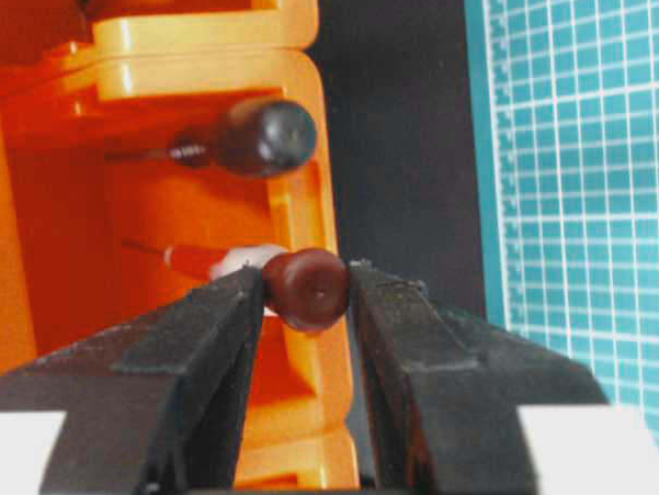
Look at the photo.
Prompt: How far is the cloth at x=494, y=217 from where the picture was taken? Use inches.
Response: not in frame

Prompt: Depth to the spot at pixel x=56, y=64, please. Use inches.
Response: roughly 7.6 in

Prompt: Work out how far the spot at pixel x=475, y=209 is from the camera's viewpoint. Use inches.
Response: roughly 13.0 in

